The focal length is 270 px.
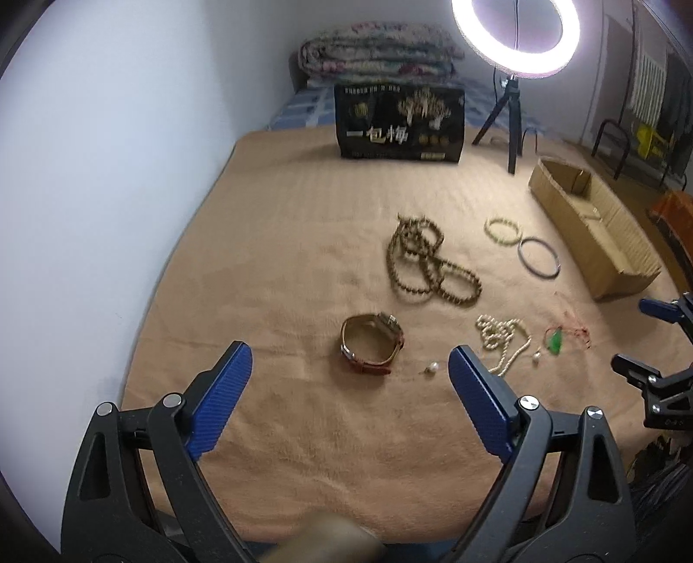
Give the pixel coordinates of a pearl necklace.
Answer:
(504,341)

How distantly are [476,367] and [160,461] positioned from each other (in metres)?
0.106

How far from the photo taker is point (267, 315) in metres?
0.276

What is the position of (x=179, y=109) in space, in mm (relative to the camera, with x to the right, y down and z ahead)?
(-290, -282, 327)

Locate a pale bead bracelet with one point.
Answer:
(502, 231)

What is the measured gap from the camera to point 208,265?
32.5 centimetres

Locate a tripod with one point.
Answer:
(515,34)

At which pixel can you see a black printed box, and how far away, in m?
[400, 123], 0.420 m

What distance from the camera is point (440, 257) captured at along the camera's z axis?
1.011ft

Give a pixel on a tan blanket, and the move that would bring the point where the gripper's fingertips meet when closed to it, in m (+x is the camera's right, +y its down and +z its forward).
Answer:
(282, 269), offset (-0.078, -0.040, 0.183)

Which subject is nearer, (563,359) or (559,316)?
(563,359)

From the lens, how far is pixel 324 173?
1.460 feet

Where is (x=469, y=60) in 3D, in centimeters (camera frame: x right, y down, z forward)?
(75.5, -131.8, 112.4)

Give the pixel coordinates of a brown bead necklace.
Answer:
(427, 266)

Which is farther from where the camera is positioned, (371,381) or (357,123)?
(357,123)

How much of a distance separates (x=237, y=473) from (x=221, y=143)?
23.00 inches

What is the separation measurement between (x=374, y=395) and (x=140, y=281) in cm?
33.1

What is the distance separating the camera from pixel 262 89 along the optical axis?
66.0cm

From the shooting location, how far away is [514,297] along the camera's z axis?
0.865 feet

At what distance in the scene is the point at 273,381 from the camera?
0.230 m

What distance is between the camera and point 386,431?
197mm

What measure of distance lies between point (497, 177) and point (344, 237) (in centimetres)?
32.6

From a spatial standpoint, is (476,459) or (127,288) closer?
(476,459)
